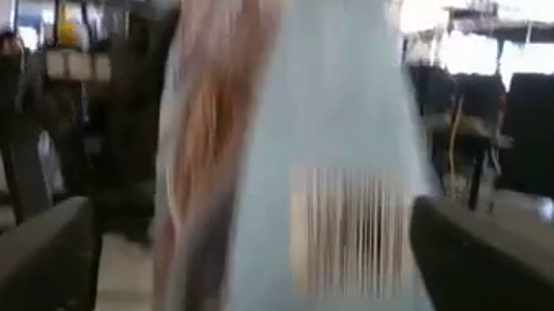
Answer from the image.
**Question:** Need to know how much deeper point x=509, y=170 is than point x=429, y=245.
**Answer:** Depth difference is 16.2 ft.

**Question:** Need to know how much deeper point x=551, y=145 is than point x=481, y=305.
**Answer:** Depth difference is 16.1 ft.

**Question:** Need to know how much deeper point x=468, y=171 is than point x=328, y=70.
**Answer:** Depth difference is 15.5 ft.

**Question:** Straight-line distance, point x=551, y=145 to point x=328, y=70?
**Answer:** I get 17.7 ft.

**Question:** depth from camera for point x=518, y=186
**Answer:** Approximately 16.6 ft.

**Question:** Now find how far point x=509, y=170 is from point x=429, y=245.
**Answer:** About 17.6 ft apart.

